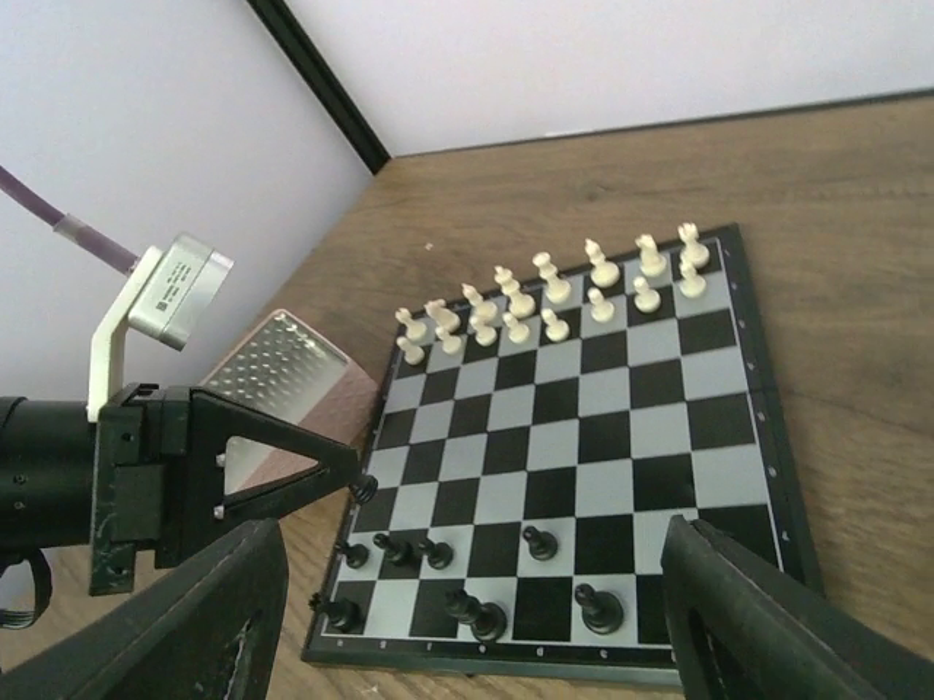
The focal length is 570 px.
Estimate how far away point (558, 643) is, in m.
0.272
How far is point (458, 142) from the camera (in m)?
0.748
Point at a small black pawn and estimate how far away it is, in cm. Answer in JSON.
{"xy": [601, 608], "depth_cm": 26.4}
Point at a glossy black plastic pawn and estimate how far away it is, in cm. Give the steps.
Pixel: (440, 553)
Opposite edges: (423, 539), (449, 565)
Apparent span = √((449 − 423)² + (565 − 539)²) = 37 px
Real span ≈ 2.1 cm
Depth = focal length × real span / apparent span = 570 × 2.1 / 37 = 32.4 cm
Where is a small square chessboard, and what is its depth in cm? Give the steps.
Pixel: (591, 436)
Opposite edges: (340, 540), (786, 434)
Apparent span = √((786 − 340)² + (540 − 434)²) = 458 px
Real span ≈ 27.8 cm
Depth = focal length × real span / apparent span = 570 × 27.8 / 458 = 34.6 cm
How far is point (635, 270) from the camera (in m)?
0.402
